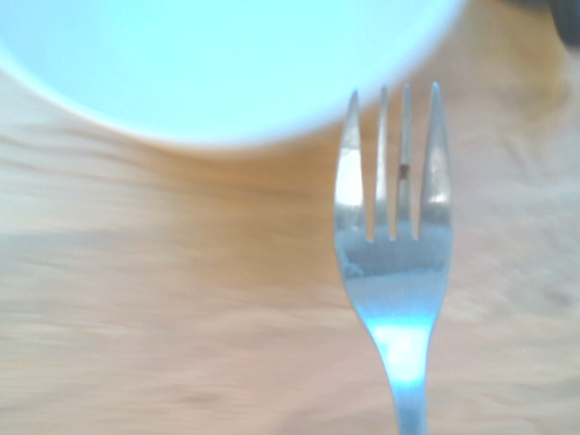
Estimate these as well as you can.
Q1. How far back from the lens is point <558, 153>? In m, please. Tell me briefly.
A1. Point <558, 153> appears at a camera distance of 0.281 m.

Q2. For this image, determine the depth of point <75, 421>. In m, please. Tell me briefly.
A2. Seen from the camera, point <75, 421> lies at a depth of 0.271 m.

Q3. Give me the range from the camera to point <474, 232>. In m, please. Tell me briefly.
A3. The range from the camera to point <474, 232> is 0.277 m.

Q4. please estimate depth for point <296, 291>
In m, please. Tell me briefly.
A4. The range from the camera to point <296, 291> is 0.276 m.

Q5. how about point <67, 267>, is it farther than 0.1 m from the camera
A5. Yes.

